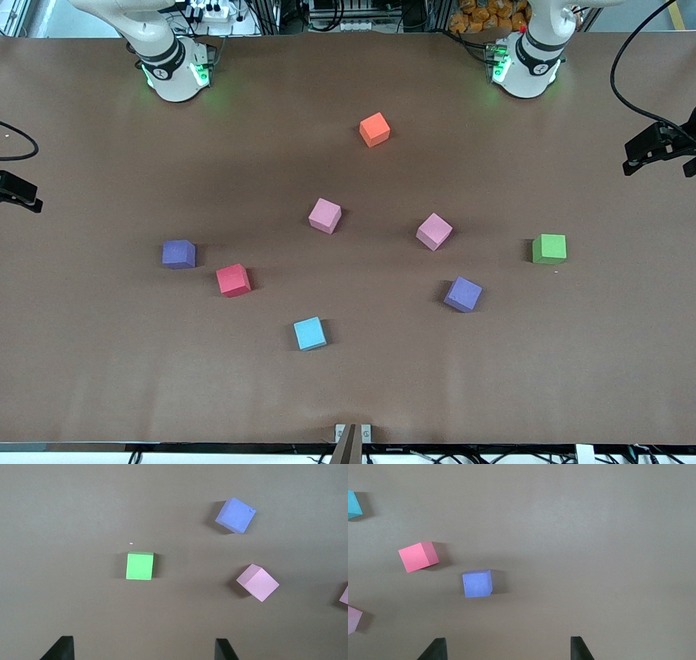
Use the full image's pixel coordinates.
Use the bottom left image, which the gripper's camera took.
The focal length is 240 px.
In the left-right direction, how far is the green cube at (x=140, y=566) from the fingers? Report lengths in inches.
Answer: 1.4 in to the left.
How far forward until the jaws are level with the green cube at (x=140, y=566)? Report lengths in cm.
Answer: 40.0 cm.
